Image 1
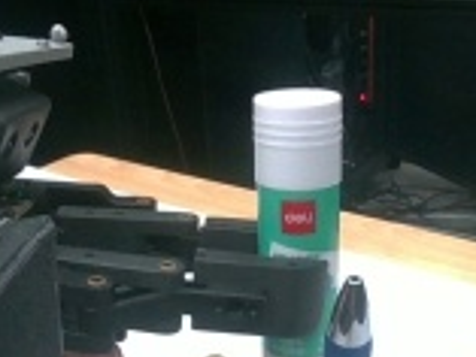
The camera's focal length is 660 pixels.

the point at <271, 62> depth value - 1622 millimeters.
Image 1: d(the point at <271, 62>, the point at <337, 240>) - 1454 millimeters.
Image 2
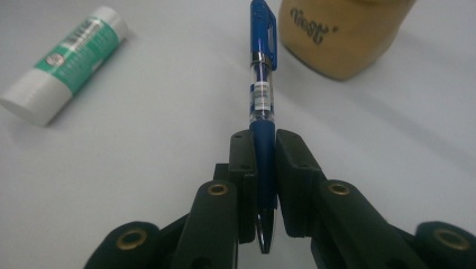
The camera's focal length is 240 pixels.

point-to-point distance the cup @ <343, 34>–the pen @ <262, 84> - 79 millimeters.
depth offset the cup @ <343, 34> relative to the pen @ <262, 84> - 43 millimeters.
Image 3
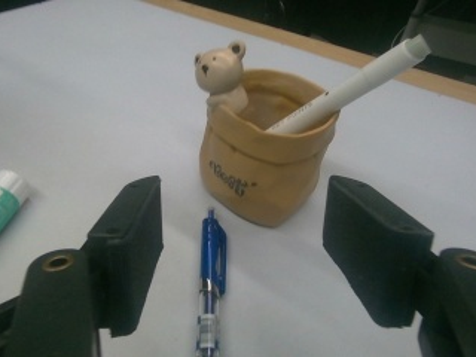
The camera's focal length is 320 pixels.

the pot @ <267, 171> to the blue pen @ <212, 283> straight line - 70 millimeters.
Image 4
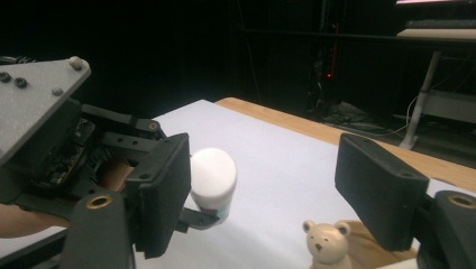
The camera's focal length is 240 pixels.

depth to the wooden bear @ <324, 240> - 164 millimeters.
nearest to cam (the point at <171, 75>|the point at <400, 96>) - The point at <171, 75>.
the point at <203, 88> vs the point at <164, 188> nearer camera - The point at <164, 188>.
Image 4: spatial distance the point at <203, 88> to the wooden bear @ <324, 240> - 1338 millimeters.
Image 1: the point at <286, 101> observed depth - 187 millimeters.
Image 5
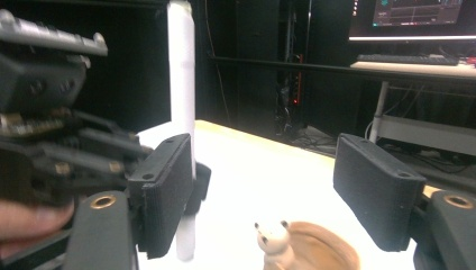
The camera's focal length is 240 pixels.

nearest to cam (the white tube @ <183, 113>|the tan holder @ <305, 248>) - The white tube.
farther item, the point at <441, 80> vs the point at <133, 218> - The point at <441, 80>.
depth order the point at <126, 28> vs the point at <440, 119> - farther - The point at <440, 119>.
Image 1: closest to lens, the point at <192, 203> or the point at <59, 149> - The point at <192, 203>.
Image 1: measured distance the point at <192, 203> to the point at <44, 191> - 385 millimeters.
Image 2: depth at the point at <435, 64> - 189 millimeters.
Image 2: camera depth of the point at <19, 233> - 123 millimeters.
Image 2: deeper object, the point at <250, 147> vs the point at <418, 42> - The point at <418, 42>.
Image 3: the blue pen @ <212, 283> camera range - 180 millimeters.
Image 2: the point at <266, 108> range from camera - 100 millimeters.
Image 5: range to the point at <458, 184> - 1508 millimeters.
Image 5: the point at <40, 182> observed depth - 112 millimeters.
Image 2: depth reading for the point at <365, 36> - 146 millimeters.
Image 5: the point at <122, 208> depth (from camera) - 60 millimeters.
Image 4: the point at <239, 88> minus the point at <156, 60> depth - 334 millimeters.
